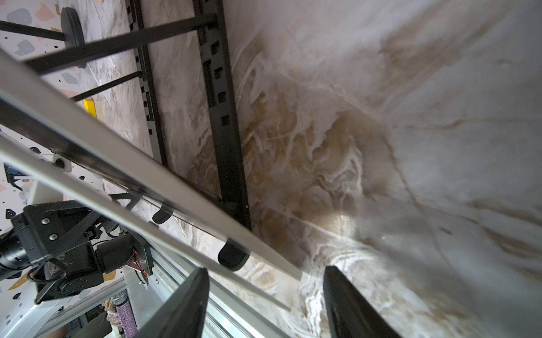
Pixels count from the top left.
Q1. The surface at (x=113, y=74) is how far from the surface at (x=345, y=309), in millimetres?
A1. about 444 millimetres

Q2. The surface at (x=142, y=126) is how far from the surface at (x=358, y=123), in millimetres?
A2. about 304 millimetres

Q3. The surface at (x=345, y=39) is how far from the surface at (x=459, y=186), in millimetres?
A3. about 78 millimetres

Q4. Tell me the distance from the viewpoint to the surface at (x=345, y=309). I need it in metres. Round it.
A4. about 0.07 metres

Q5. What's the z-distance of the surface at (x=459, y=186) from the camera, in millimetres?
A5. about 77 millimetres

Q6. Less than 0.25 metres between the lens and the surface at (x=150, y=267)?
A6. no

